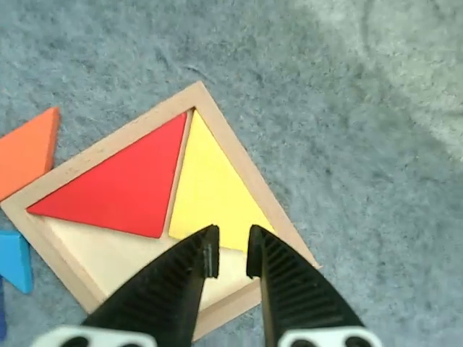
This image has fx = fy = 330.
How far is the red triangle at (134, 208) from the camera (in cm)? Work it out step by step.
Actual size ~ 4.6 cm
Edges: (105, 160), (152, 237)
Apparent size = sqrt((152 - 105)**2 + (237 - 160)**2) = 90 px
Depth = focal length * actual size / apparent size = 330 * 4.6 / 90 = 16.9 cm
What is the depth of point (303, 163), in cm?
17.7
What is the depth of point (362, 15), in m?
0.17
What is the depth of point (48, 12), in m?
0.16
